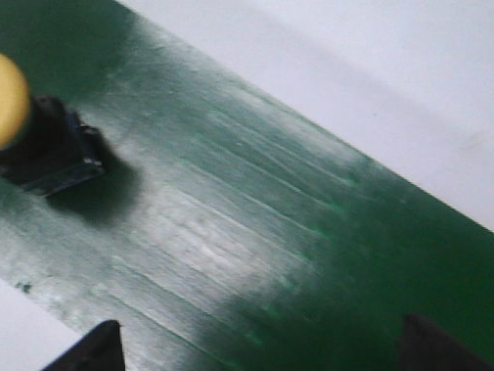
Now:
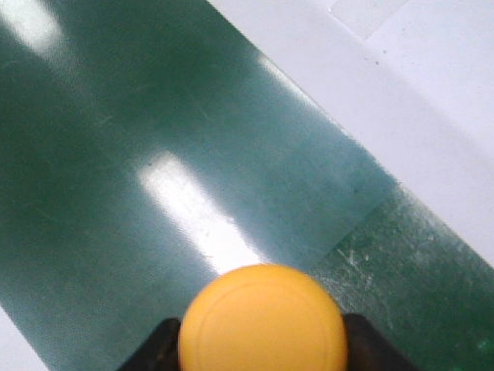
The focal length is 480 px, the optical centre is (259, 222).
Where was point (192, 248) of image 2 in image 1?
hidden
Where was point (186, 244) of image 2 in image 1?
hidden
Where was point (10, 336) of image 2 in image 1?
out of view
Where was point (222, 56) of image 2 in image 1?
out of view
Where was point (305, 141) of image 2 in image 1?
[138, 46]
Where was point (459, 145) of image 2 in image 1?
[285, 36]
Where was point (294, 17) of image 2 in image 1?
out of view
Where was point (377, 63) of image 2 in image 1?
out of view
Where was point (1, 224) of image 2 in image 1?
out of view
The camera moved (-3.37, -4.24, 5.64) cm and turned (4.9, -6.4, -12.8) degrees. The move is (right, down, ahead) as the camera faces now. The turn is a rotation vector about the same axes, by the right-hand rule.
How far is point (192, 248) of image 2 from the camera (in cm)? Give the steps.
In image 1: hidden, so can't triangulate
Estimated depth ≈ 19.2 cm
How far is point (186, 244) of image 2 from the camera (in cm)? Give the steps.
In image 1: hidden, so can't triangulate
Estimated depth ≈ 19.3 cm
